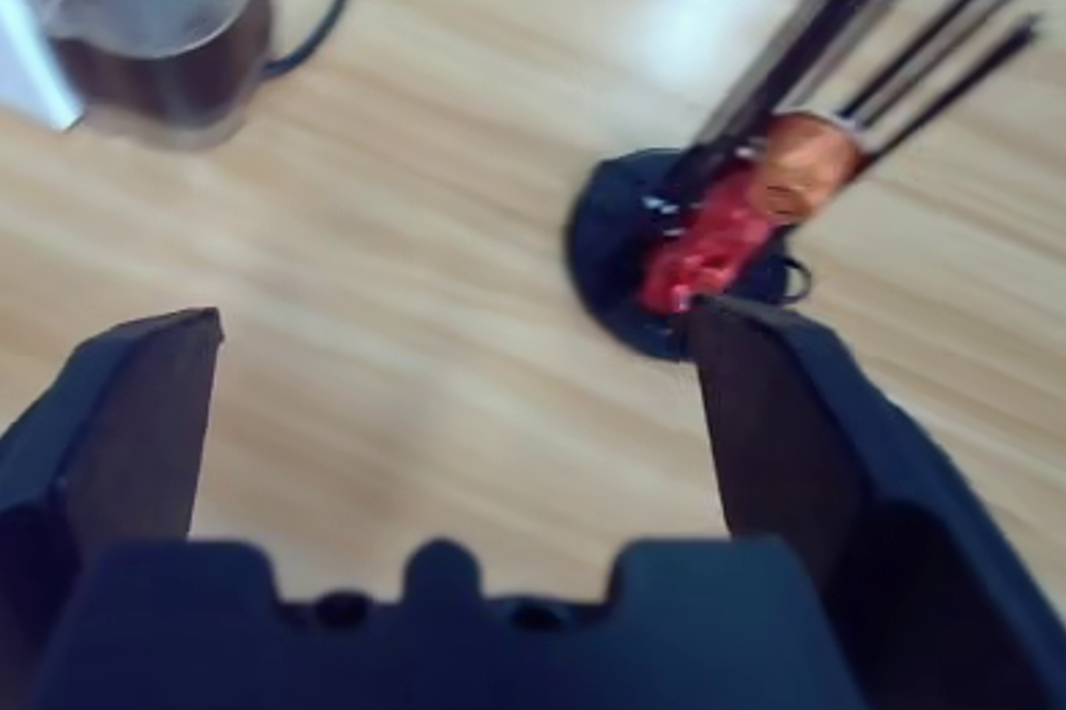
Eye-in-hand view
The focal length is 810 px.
Depth of the orange capsule at [809, 160] from the viewer?
258 millimetres
How much jaw opening does the orange capsule at [809, 160] require?
27 millimetres
